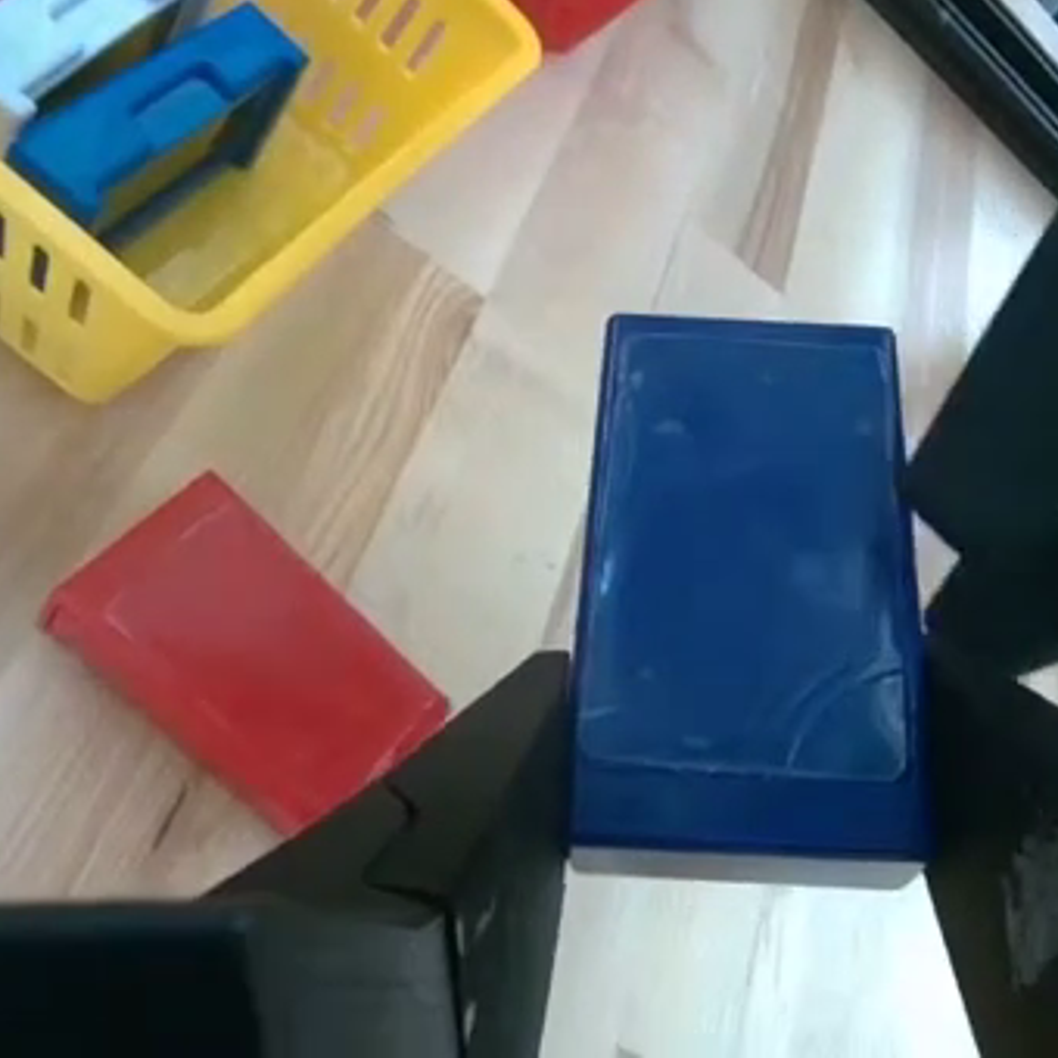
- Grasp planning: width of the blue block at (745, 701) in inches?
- 1.3 inches
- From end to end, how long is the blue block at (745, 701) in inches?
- 2.4 inches
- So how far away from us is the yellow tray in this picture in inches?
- 8.3 inches
